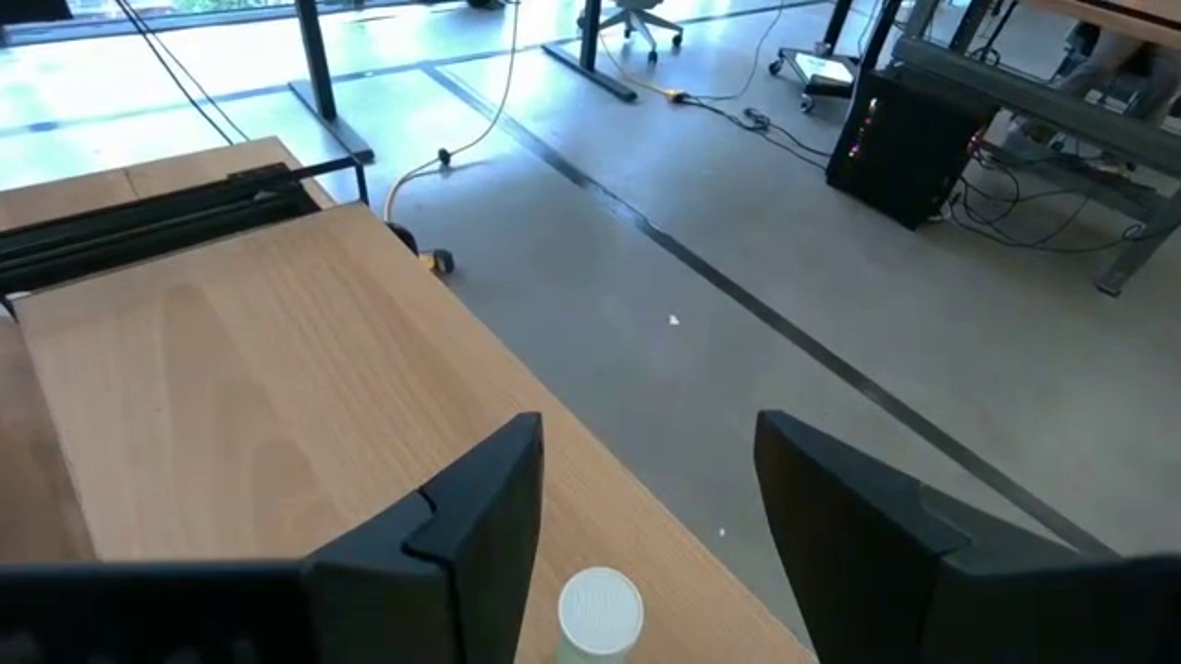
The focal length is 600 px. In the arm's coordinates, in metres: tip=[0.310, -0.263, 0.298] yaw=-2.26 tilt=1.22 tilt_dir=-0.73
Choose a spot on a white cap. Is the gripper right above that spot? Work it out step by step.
White cap: pixel (600, 602)
Going straight down, the gripper lands at: (600, 646)
Offset right in the image ≈ 0.000 m
Offset up in the image ≈ 0.013 m
Image right, in the arm's axes = (cos(yaw), sin(yaw)) = (cos(-2.26), sin(-2.26)) = (-0.636, -0.772)
Image up, in the arm's axes = (-sin(yaw), cos(yaw)) = (0.772, -0.636)
Move = offset right * image right + offset up * image up = 0.000 * (-0.636, -0.772) + 0.013 * (0.772, -0.636) = (0.010, -0.008) m
New position = tip + move = (0.310, -0.263) + (0.010, -0.008) = (0.320, -0.271) m
Length of the move = sqrt(0.010^2 + (-0.008)^2) = 0.013 m
Lined up (within 0.02 m)? 0.013 < 0.02, so yes
